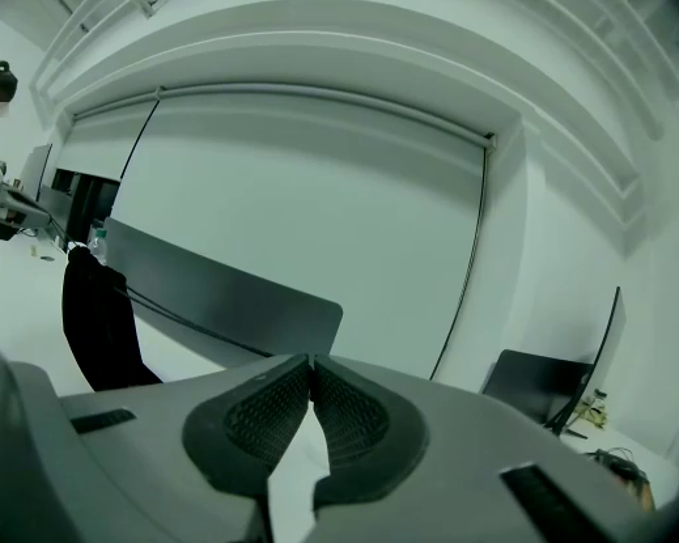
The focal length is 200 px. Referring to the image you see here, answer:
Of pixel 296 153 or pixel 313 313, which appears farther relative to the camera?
pixel 296 153

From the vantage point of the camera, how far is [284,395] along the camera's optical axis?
0.08 metres

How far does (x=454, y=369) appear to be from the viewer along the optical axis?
0.61 m

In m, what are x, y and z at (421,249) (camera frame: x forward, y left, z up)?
(0.671, -0.288, 0.075)

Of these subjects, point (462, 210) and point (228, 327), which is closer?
point (228, 327)

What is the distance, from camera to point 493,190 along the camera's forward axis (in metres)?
0.63

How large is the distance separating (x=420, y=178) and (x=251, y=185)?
0.63 m

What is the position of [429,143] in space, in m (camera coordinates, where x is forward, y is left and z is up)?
(0.665, -0.365, 0.493)

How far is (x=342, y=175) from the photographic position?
0.66m

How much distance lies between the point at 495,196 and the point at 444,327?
51.7 centimetres

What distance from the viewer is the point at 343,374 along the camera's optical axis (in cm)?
8.7

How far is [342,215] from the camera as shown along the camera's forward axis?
66.4 centimetres

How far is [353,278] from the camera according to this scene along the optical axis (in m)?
0.67

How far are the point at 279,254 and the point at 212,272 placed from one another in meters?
0.29

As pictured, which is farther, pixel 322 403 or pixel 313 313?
pixel 313 313

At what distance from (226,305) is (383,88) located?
916 millimetres

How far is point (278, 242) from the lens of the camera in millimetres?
662
